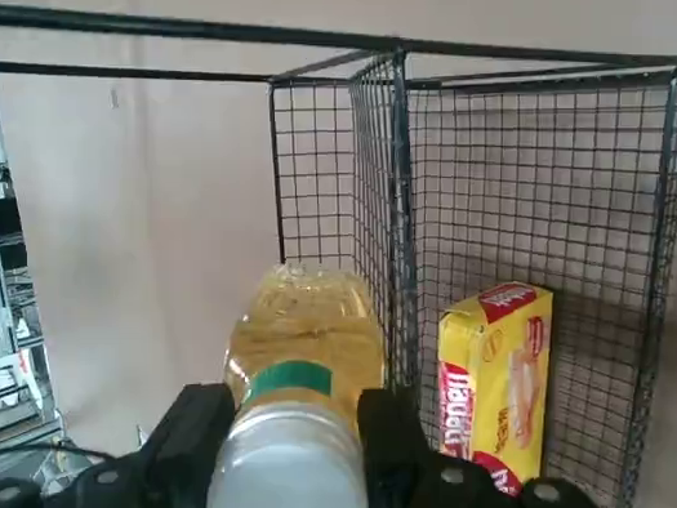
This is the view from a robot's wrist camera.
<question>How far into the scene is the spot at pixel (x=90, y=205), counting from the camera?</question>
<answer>94.6 cm.</answer>
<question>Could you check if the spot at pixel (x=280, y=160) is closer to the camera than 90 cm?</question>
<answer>Yes.</answer>
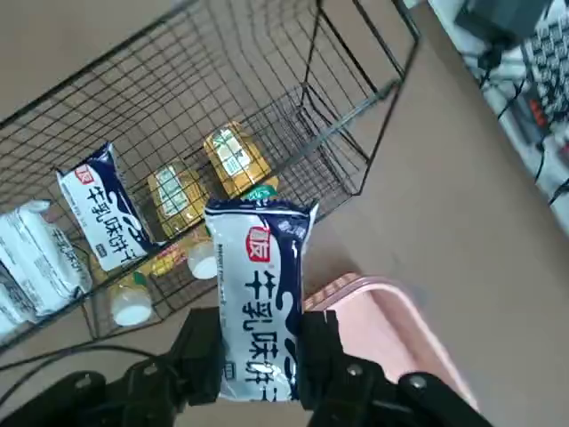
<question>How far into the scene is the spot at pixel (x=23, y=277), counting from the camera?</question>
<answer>25.5 cm.</answer>
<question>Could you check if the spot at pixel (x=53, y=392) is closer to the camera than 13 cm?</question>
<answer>Yes.</answer>
